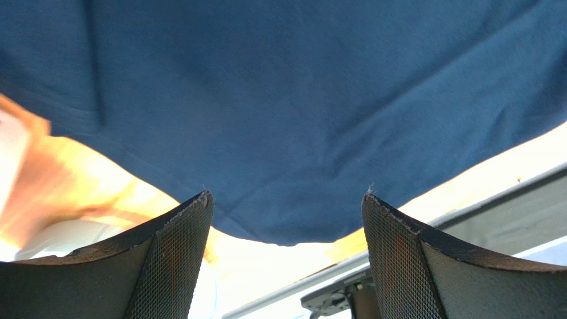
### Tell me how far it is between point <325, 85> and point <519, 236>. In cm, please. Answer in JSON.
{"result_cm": 32.5}

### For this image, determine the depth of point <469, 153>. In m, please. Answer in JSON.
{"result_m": 0.257}

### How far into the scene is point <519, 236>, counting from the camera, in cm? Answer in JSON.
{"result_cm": 34.6}

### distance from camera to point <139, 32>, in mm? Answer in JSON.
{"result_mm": 173}

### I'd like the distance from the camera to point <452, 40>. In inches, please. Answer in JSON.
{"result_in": 7.4}

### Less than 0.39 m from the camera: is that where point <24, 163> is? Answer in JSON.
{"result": true}

